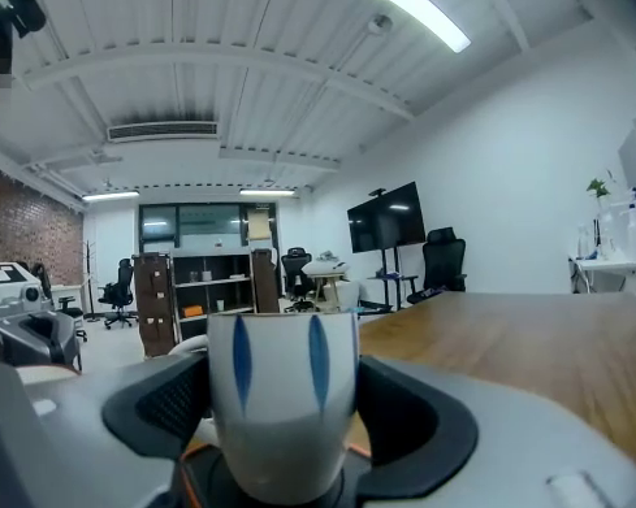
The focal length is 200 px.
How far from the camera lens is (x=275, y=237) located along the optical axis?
4543 millimetres

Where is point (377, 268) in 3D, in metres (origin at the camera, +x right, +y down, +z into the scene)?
(0.966, 0.225, 3.161)

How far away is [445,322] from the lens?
1.220 feet

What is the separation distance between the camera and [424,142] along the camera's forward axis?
2.38m

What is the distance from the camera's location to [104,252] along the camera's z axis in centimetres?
275.7

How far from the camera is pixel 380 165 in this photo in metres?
3.05

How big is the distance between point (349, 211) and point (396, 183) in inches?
32.78

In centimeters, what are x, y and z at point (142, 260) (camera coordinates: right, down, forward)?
(-137.2, 3.9, 117.0)

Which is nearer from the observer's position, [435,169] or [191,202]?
[435,169]

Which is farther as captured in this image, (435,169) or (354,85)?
(435,169)

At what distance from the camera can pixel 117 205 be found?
2964 mm

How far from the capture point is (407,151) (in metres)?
2.61

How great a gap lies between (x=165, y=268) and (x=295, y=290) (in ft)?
7.72

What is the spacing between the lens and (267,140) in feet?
9.74

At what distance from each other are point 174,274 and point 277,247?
3116mm

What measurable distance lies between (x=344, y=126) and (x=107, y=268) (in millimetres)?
5444

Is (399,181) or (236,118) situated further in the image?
(399,181)
